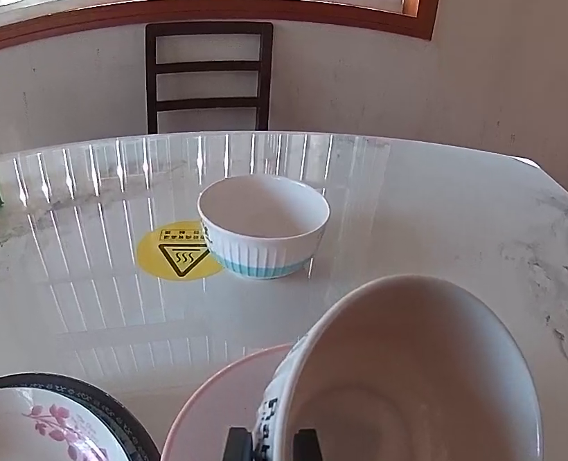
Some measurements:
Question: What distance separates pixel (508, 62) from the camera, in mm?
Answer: Approximately 1324 mm.

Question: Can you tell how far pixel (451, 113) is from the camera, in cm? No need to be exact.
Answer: It's roughly 140 cm from the lens.

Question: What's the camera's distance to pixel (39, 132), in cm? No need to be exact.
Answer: About 110 cm from the camera.

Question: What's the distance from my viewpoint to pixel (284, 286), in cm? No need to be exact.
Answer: That's 38 cm.

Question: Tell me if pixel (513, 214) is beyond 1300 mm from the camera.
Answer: no

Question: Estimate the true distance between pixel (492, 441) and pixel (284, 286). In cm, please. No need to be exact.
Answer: approx 25 cm

